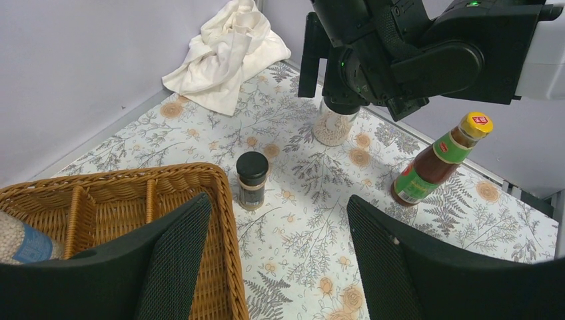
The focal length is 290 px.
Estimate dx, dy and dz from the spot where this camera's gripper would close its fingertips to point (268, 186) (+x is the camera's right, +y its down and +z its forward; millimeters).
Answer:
(-24, 19, 319)

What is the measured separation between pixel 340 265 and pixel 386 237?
0.345 meters

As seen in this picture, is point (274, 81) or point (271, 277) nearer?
point (271, 277)

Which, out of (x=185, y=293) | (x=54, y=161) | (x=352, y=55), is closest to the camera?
(x=185, y=293)

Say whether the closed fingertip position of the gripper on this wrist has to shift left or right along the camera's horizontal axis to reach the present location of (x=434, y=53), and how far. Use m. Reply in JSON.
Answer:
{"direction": "right", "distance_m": 0.102}

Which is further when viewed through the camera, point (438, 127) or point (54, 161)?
point (438, 127)

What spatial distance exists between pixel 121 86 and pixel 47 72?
0.386 feet

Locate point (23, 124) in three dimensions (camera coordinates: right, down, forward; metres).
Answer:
(-0.360, -0.053, 0.392)

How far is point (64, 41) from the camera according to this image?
37.8 cm

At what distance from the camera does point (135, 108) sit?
53.5cm

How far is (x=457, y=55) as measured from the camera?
0.180 meters

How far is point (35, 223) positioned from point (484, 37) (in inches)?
20.81

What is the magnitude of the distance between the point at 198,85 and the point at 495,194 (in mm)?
587

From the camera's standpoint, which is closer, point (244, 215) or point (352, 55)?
point (352, 55)

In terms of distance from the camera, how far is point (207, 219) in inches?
5.68

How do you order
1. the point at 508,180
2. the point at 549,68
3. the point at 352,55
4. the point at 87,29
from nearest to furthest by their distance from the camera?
the point at 549,68, the point at 352,55, the point at 87,29, the point at 508,180

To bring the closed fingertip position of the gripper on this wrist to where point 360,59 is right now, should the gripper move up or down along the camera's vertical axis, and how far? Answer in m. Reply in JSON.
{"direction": "up", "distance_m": 0.106}

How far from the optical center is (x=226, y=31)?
606mm

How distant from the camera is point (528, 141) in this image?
0.522m

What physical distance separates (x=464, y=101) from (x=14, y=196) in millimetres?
726

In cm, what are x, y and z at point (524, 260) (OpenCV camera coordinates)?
(38.2, 15.4, 44.9)

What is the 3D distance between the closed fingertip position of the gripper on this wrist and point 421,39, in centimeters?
15.4

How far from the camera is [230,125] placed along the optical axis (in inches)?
20.75

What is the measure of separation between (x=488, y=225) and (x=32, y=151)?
2.404 ft

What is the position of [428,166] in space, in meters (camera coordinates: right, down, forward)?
(0.200, 0.005, 0.393)

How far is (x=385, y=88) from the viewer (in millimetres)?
245

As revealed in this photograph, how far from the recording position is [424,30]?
222 millimetres
